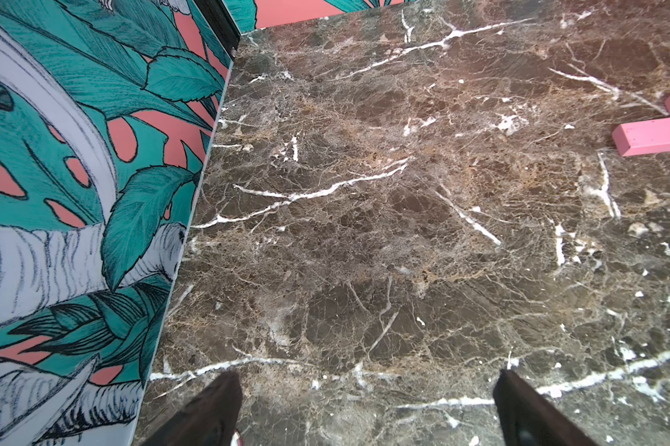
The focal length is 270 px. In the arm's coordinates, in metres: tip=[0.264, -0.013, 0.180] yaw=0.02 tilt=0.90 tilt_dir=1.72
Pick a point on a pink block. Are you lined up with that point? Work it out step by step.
Pink block: at (662, 135)
Where the gripper would land if lowered vertically: (395, 369)
Error right in the picture ≈ 0.276 m
Error up in the picture ≈ 0.198 m
Picture right, in the arm's axes = (cos(yaw), sin(yaw)) = (cos(0.02), sin(0.02)) = (1.000, 0.020)
Picture up, in the arm's axes = (-sin(yaw), cos(yaw)) = (-0.020, 1.000)
Move = error right · picture right + error up · picture up = 0.276 · (1.000, 0.020) + 0.198 · (-0.020, 1.000) = (0.272, 0.204) m
New position = tip + move = (0.264, -0.013) + (0.272, 0.204) = (0.536, 0.191) m
Length of the move = √(0.272² + 0.204²) = 0.340 m
Lined up (within 0.02 m)? 0.340 ≥ 0.02, so no
